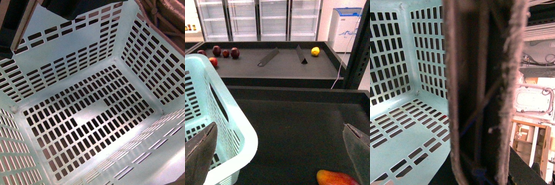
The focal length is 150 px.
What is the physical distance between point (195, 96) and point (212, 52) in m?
1.126

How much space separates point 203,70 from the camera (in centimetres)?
33.2

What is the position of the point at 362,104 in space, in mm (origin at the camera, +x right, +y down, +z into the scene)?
(399, 57, 740)

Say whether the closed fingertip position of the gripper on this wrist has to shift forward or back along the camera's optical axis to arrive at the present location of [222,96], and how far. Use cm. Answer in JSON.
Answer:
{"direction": "forward", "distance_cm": 15.2}

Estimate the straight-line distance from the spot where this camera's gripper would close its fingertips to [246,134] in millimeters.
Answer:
113

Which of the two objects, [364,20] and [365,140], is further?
[364,20]

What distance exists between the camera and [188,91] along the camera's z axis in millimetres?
361

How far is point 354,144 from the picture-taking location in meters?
0.091

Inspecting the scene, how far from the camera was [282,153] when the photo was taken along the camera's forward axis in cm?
53.7

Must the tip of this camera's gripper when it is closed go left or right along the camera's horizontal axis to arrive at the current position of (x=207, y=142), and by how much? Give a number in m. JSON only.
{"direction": "left", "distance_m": 0.040}

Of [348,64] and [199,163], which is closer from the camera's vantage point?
[199,163]

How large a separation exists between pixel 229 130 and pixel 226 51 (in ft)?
3.785

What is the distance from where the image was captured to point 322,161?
1.685 ft

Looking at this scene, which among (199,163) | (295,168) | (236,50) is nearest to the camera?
(199,163)

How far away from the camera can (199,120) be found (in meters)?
0.419

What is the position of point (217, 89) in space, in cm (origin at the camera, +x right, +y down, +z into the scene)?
(-10.5, -0.4, 26.3)

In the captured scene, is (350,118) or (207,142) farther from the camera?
(350,118)

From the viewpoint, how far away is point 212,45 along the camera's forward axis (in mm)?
1445

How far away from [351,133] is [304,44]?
1431mm

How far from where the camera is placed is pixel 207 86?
340 millimetres

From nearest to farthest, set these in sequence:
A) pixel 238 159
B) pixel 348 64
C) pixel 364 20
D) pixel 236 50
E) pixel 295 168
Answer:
pixel 238 159
pixel 295 168
pixel 364 20
pixel 348 64
pixel 236 50

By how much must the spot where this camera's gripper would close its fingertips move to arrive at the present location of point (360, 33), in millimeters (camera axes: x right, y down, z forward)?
(350, -273, 572)

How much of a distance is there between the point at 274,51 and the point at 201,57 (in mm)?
1070

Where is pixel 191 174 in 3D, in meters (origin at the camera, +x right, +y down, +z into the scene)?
(-0.040, 0.039, 0.068)

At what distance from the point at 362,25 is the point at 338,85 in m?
0.304

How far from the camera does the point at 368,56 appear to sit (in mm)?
687
